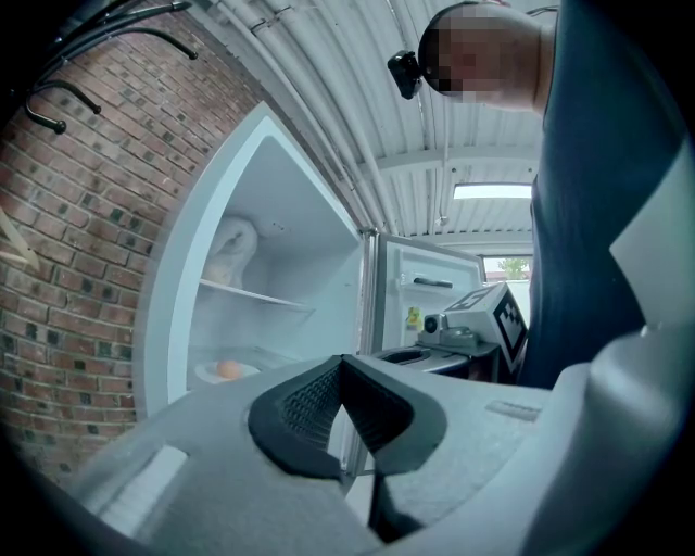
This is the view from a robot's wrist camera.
Input: How far away from the viewer does the surface at x=379, y=258 sit, in centimeters?
Output: 51.7 cm
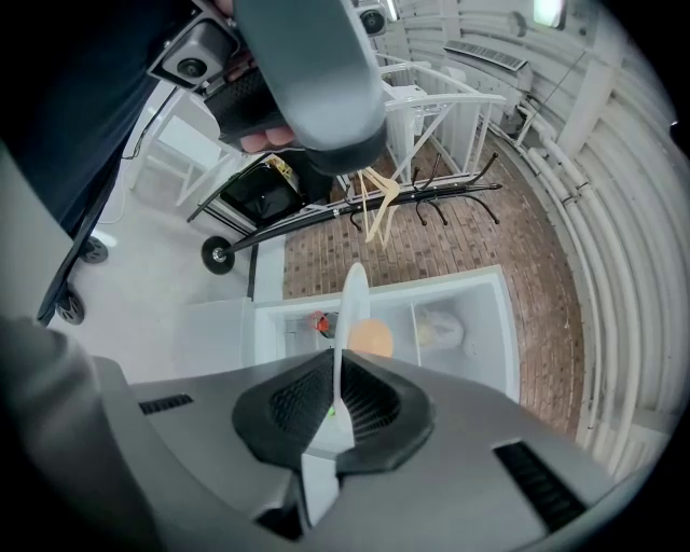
Input: How far away from the viewer does the surface at x=444, y=170 sit, in centimeters?
Output: 110.1 cm
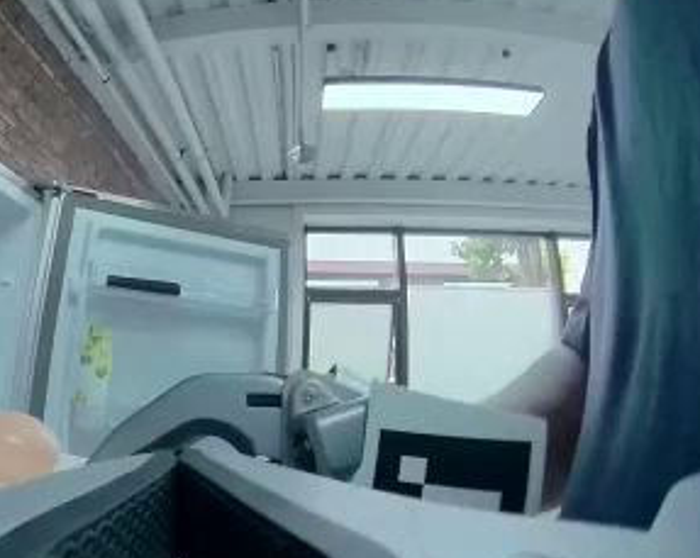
Input: How far away from the viewer does the surface at x=345, y=208 sit, in centimeters?
Output: 359.6 cm
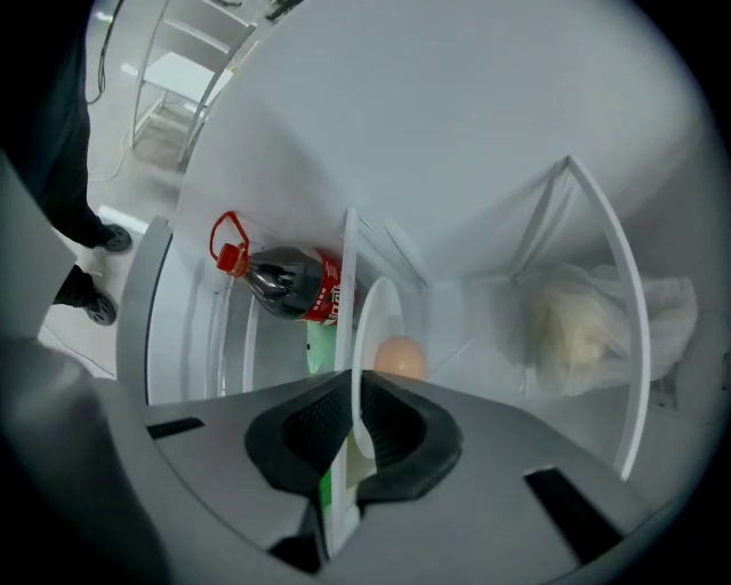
Input: How far away from the viewer does the surface at x=320, y=246 sit, in centimeters?
Output: 22.5 cm
